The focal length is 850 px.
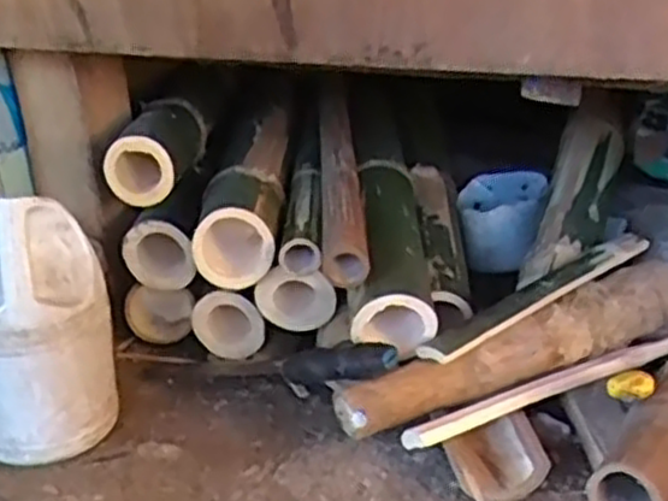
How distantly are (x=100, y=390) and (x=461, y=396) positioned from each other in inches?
15.30

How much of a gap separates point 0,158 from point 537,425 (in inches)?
27.81

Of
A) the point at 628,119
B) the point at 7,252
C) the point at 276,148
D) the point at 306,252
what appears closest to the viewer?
the point at 7,252

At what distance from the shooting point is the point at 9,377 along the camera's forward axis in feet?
2.792

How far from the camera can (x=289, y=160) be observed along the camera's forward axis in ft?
3.858

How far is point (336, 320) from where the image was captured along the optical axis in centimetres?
100.3

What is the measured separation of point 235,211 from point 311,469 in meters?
0.288

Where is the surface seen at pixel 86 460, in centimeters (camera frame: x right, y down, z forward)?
(-26.9, 22.8, 93.1)

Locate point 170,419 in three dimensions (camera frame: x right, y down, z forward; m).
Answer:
(-0.191, 0.197, 0.999)

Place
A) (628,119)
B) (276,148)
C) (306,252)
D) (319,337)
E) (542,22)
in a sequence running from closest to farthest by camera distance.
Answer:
1. (542,22)
2. (306,252)
3. (319,337)
4. (276,148)
5. (628,119)

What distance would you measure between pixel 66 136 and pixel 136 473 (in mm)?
415

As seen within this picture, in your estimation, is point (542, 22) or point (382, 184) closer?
point (542, 22)

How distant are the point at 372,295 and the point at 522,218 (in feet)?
1.283

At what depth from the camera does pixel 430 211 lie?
1.149 metres

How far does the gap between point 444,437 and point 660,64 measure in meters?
0.395

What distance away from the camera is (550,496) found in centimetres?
84.1

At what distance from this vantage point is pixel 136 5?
82.3 cm

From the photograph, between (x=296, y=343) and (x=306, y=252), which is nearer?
(x=306, y=252)

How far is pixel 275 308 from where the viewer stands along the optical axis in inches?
39.87

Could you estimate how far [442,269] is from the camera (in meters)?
1.039

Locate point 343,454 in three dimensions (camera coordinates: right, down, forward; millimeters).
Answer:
(10, 218, 910)

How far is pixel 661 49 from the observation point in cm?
66.8

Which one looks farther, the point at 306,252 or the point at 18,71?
the point at 18,71
